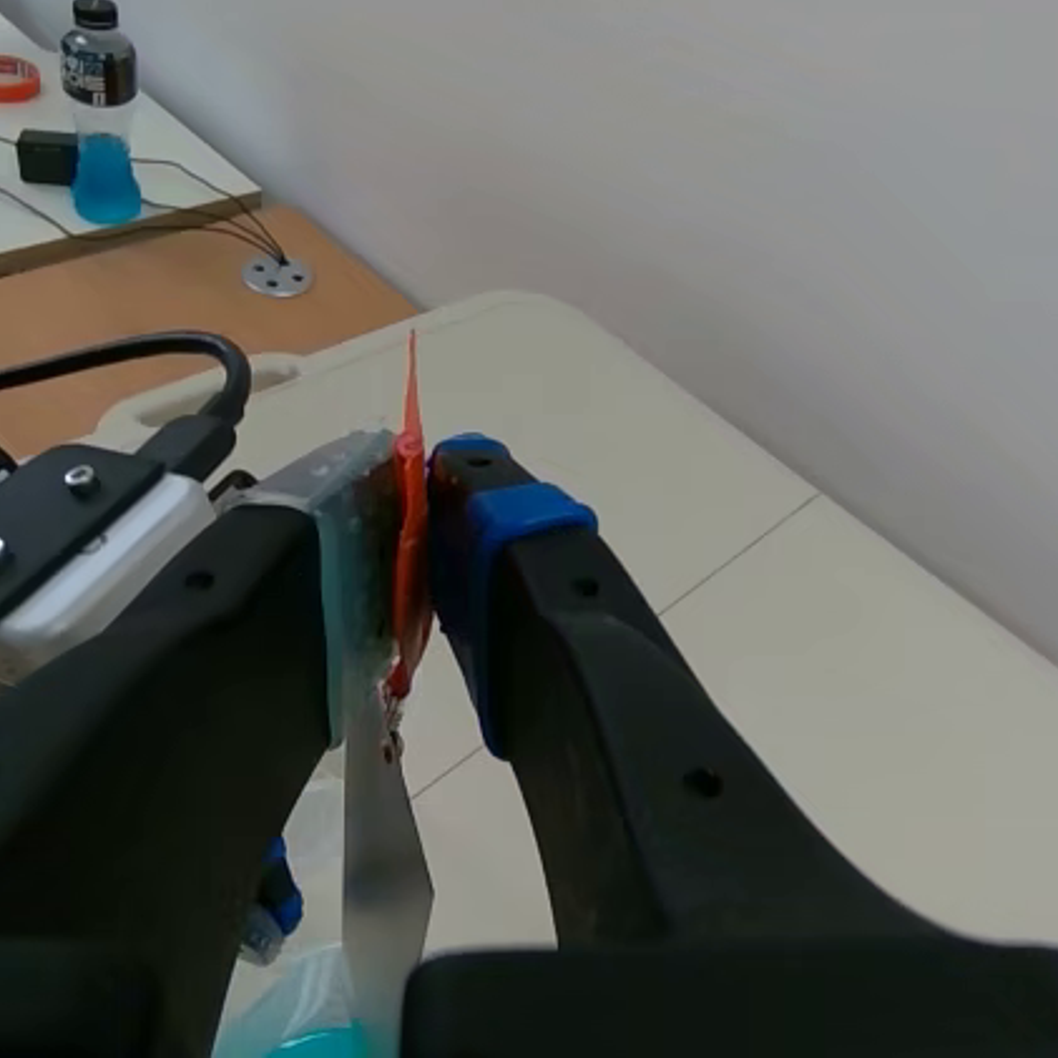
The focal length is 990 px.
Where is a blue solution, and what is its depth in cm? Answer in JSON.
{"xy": [104, 184], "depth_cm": 104.2}
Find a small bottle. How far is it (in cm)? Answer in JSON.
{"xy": [96, 54], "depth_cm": 93.2}
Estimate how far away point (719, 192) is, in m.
0.76
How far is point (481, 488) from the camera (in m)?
0.11
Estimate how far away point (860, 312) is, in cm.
72.2
